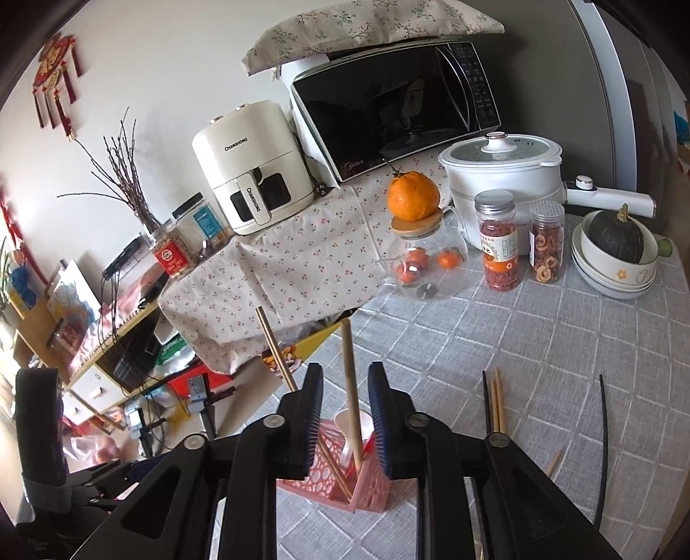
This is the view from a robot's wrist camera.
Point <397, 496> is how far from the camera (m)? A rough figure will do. About 0.22 m
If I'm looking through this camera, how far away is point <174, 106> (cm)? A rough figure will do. About 53 cm
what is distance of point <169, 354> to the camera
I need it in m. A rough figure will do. About 0.69 m
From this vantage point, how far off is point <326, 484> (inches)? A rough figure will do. About 9 in
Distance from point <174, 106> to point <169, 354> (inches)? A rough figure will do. About 32 in
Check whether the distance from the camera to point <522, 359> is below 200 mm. No
